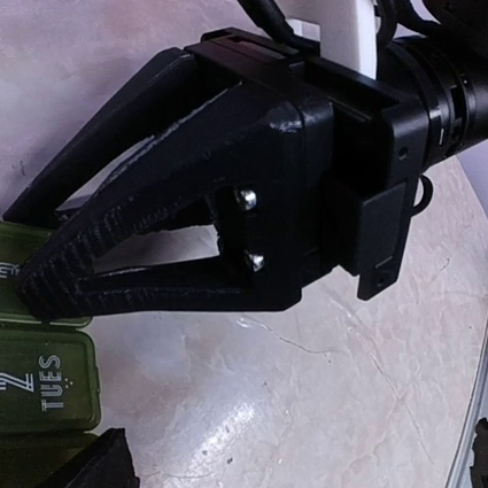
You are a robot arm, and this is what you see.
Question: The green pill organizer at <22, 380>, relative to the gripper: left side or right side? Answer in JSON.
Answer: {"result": "left"}

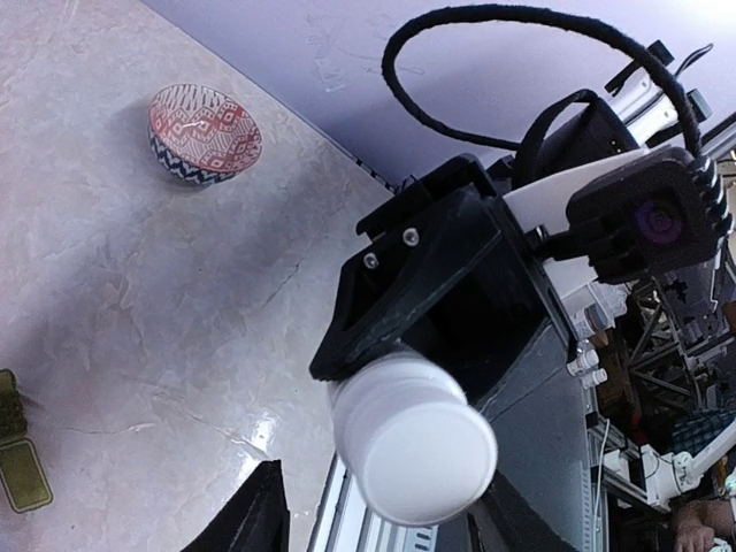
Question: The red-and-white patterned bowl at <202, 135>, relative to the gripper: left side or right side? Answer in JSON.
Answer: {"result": "left"}

